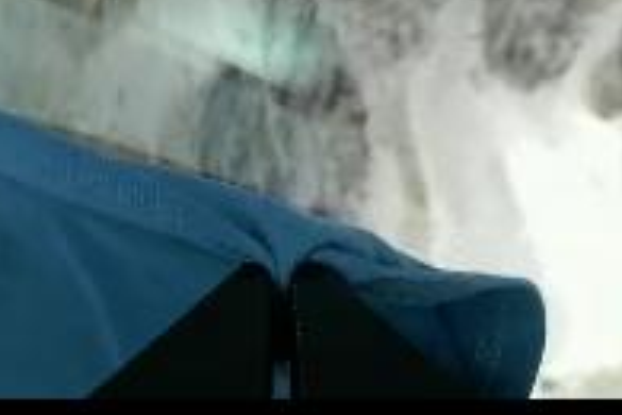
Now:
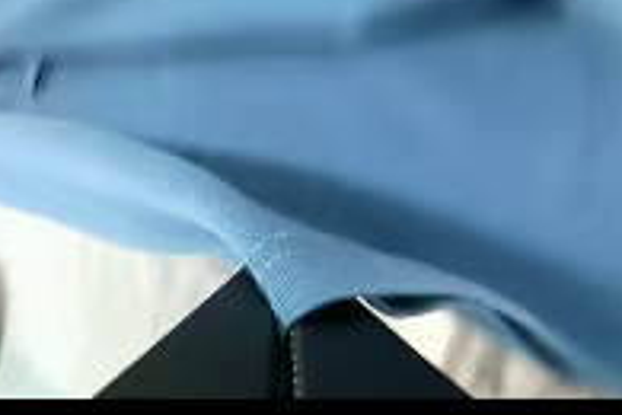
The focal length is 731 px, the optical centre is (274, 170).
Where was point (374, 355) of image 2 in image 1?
on the gripper
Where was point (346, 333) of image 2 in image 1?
on the gripper
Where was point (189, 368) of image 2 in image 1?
on the gripper
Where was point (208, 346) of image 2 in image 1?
on the gripper
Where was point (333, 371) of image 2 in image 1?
on the gripper
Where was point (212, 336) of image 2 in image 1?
on the gripper
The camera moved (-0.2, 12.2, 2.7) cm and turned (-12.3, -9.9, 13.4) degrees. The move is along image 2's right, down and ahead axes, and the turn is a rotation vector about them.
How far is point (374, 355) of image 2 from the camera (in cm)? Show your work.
In image 1: it moves with the camera, so can't triangulate
Depth by eye: about 13.4 cm
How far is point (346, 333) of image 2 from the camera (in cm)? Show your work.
In image 1: it moves with the camera, so can't triangulate
Depth by eye: about 14.4 cm
